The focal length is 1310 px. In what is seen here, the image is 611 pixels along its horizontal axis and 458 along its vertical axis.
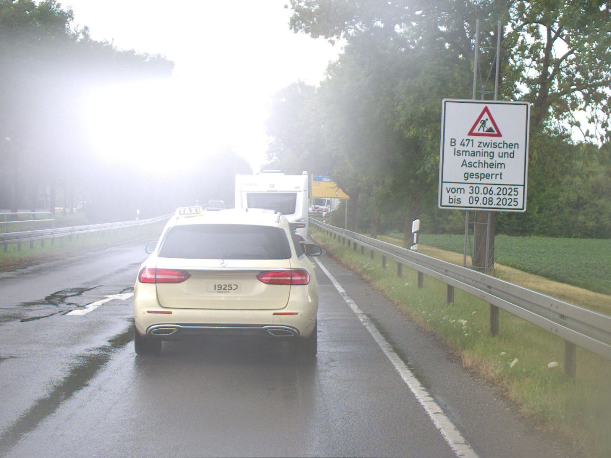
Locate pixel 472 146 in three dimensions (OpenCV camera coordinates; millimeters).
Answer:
(3796, -1866, 29868)

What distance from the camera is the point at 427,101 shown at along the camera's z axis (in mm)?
31437

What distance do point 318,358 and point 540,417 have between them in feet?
14.0

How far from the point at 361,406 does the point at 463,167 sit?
2021cm

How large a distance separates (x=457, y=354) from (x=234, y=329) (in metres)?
2.76

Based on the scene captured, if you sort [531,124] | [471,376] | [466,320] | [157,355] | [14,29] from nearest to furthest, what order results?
1. [471,376]
2. [157,355]
3. [466,320]
4. [531,124]
5. [14,29]

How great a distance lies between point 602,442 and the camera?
813 centimetres

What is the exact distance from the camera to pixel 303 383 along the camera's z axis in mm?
11866

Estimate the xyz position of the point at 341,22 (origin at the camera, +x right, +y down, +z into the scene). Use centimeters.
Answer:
(98, -553, 3534)

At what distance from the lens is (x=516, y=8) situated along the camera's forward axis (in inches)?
1358

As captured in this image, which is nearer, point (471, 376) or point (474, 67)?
point (471, 376)

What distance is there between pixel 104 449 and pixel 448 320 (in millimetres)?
8484

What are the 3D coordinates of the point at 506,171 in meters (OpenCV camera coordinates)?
(4.59, -1.30, 29.87)

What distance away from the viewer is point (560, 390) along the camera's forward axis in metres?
10.1

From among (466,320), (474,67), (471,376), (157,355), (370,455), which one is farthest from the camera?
(474,67)

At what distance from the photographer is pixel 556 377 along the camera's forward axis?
1098 cm

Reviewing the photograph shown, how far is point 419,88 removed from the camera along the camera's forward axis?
3152 centimetres

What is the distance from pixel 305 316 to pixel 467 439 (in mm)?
3614

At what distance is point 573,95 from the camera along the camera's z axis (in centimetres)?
3279

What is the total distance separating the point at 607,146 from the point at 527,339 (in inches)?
775

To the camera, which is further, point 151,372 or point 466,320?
point 466,320

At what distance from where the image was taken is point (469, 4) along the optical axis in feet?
108

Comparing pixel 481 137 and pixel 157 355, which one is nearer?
pixel 157 355
